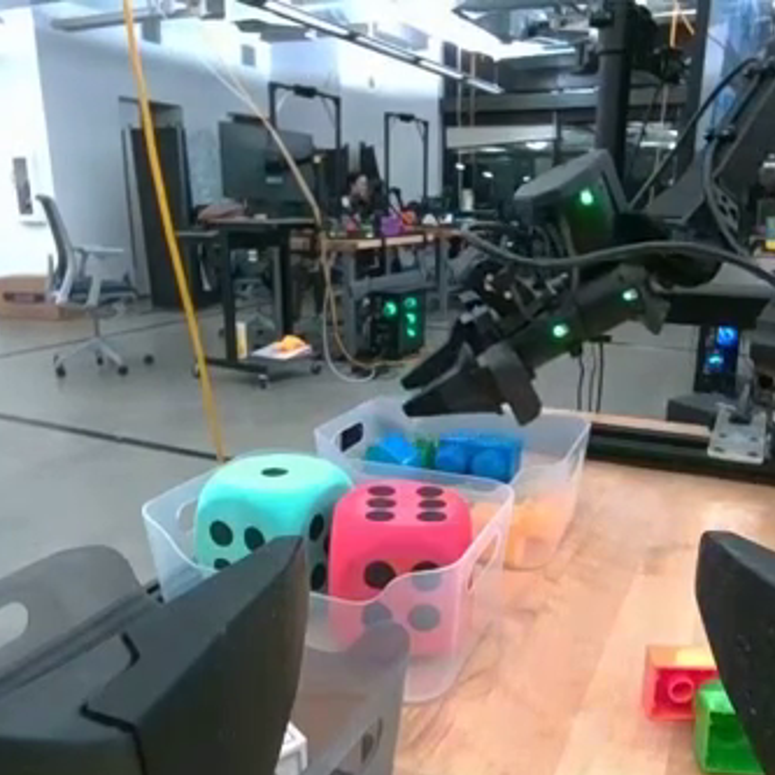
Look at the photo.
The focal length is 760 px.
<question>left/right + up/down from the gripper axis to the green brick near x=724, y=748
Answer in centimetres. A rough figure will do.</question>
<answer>It's 13 cm right and 21 cm down.</answer>
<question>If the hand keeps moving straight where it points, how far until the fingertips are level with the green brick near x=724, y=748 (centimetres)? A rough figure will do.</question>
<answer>About 18 cm, forward only.</answer>
